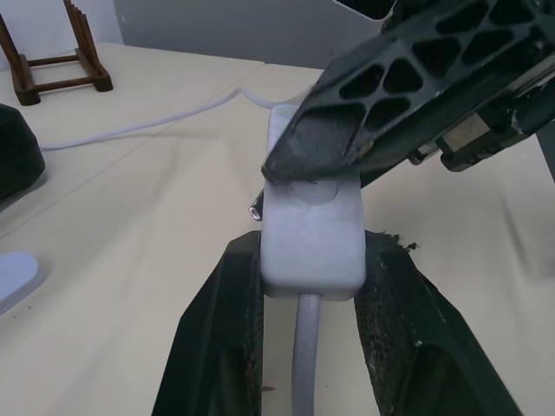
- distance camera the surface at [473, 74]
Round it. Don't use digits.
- seven centimetres
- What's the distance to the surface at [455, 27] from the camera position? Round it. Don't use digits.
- seven centimetres
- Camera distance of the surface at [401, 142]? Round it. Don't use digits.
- eight centimetres
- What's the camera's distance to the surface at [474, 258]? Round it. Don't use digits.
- twenty-four centimetres
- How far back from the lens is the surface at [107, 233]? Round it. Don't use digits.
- twenty-six centimetres
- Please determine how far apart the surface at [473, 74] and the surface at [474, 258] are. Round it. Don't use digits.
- twenty centimetres
